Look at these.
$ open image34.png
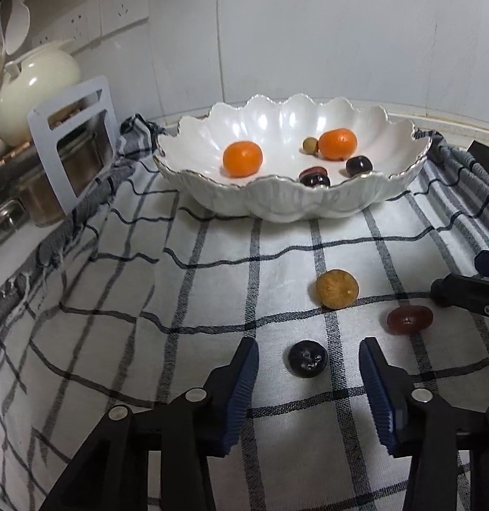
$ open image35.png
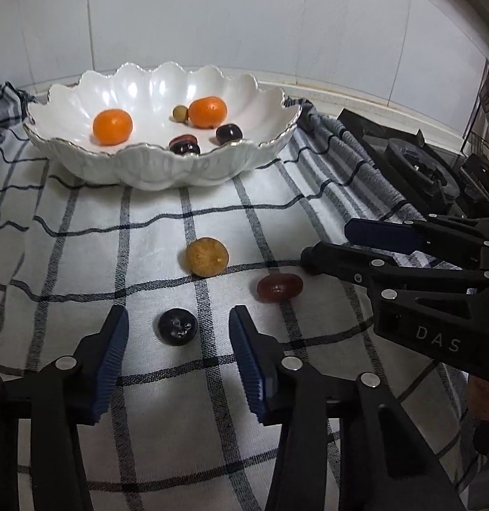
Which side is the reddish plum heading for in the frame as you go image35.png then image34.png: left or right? Right
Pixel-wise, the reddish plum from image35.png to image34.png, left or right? Right
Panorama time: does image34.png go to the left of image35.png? Yes
